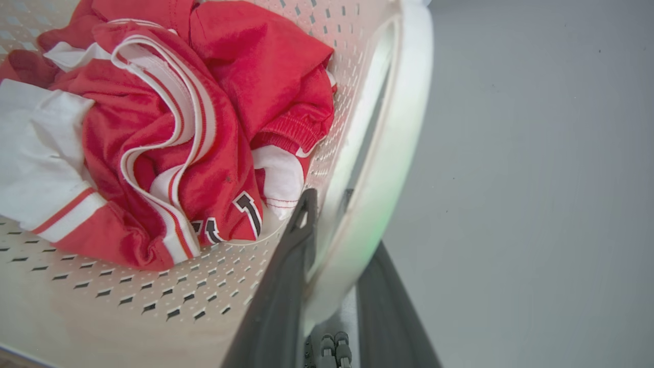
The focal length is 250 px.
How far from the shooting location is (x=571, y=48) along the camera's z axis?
0.434m

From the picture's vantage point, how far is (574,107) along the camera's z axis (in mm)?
435

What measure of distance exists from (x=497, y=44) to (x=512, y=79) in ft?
0.217

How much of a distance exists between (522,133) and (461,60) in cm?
16.5

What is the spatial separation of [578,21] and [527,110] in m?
0.202

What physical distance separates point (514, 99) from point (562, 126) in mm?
103

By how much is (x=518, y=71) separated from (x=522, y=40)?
0.192 ft

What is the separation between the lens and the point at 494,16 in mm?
430

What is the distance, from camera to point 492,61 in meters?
0.432

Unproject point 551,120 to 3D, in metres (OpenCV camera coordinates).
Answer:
(0.403, -0.109, 0.434)

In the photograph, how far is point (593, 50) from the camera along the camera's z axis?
17.12 inches

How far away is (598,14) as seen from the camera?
43.3 cm

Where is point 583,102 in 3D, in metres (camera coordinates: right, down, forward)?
(0.471, -0.143, 0.436)

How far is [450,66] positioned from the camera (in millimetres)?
429

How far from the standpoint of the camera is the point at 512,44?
1.417ft

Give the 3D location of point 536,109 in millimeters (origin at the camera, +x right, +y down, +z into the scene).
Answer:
(376, -128, 434)

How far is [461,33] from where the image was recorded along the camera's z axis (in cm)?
43.0

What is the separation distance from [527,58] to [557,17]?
10.3cm
